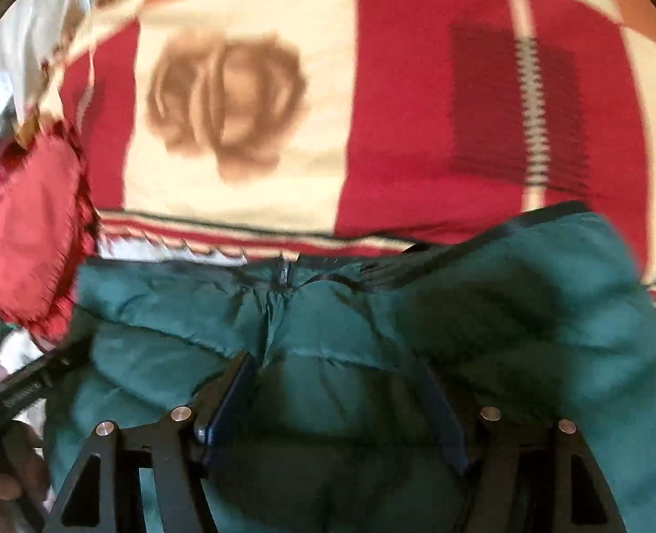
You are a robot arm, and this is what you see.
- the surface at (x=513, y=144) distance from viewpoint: 158 mm
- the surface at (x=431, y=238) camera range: 194 mm
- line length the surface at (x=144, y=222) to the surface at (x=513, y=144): 367 mm
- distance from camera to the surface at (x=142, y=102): 241 mm
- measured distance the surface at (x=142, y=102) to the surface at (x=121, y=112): 45 mm
